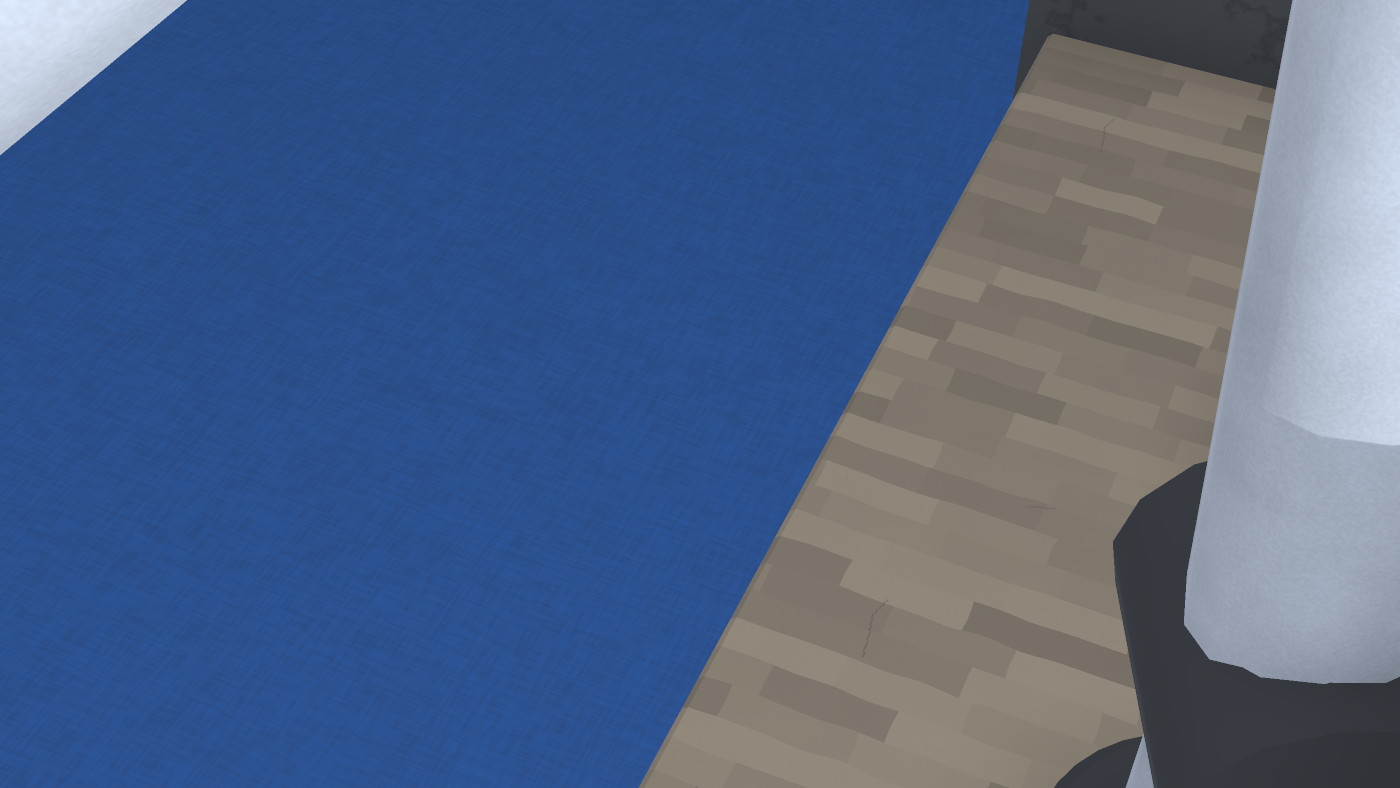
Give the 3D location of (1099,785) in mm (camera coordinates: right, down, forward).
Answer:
(99, 97, 450)

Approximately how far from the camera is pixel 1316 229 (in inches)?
10.76

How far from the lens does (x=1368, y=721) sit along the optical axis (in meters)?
0.330

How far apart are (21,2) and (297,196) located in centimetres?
201.8

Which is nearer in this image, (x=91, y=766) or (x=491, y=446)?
(x=91, y=766)

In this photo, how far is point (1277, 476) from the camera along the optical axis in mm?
309

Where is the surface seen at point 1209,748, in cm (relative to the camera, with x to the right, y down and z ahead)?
(9.6, 6.7, 34.3)

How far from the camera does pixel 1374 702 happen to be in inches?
13.11

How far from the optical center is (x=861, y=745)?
498 millimetres

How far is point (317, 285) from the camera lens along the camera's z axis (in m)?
2.003

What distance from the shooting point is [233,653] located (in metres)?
1.650

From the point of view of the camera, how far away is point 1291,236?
0.916 feet

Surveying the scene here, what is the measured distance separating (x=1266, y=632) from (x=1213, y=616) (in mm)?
14

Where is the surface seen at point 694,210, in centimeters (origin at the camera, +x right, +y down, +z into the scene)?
(-0.6, -21.3, 210.4)

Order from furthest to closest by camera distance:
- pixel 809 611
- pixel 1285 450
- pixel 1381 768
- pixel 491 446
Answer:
pixel 491 446 → pixel 809 611 → pixel 1381 768 → pixel 1285 450

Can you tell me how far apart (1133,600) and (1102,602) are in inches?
6.05

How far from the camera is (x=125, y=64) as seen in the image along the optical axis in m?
2.291

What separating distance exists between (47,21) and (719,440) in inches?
66.93

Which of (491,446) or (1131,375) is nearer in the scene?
(1131,375)

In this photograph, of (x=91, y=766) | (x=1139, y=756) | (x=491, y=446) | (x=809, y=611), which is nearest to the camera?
(x=1139, y=756)

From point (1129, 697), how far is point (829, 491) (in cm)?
11.1

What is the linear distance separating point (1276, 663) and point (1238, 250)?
337 mm
